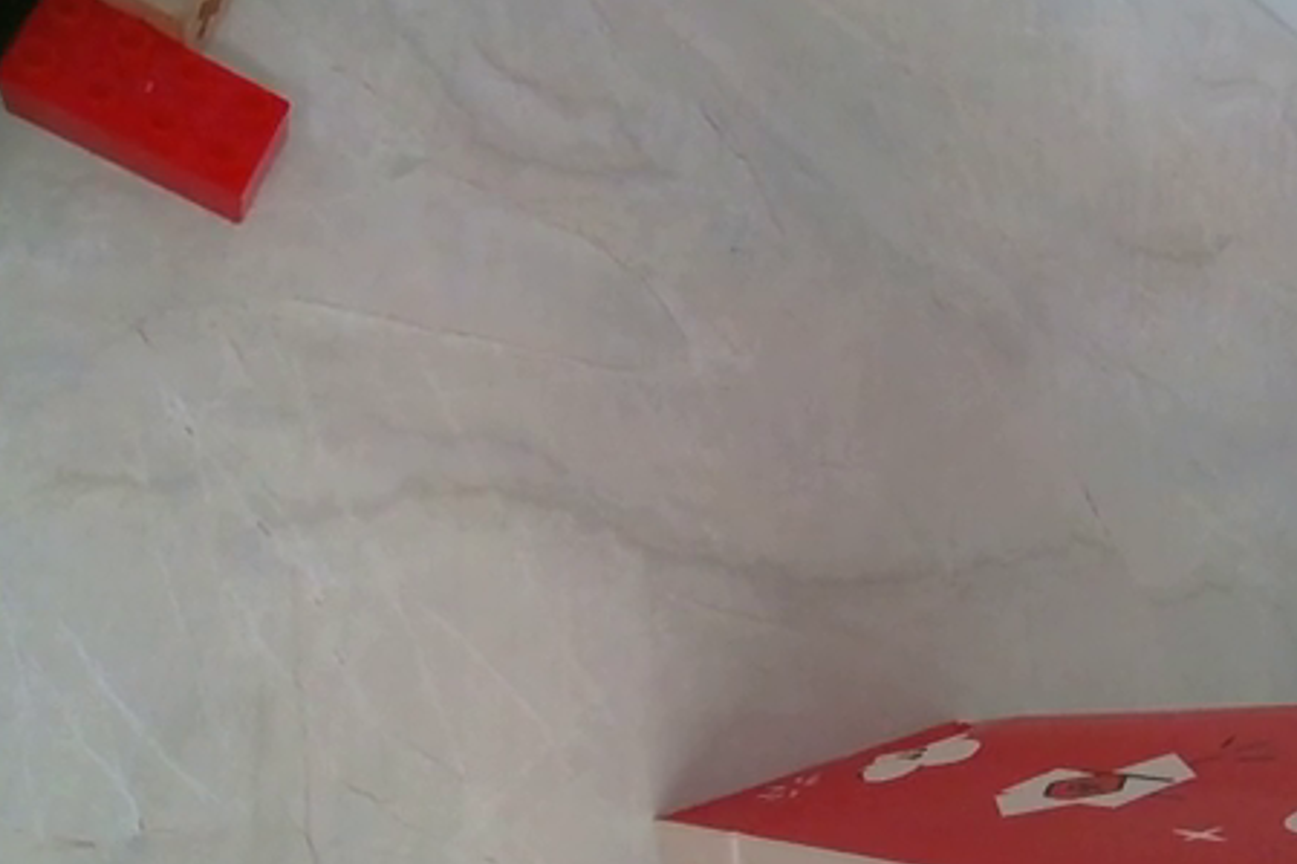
Width of the red plastic brick at pixel (96, 76) please.
1.4 in
Checking: how far is the red plastic brick at pixel (96, 76) from my camera right now?
11.3 in
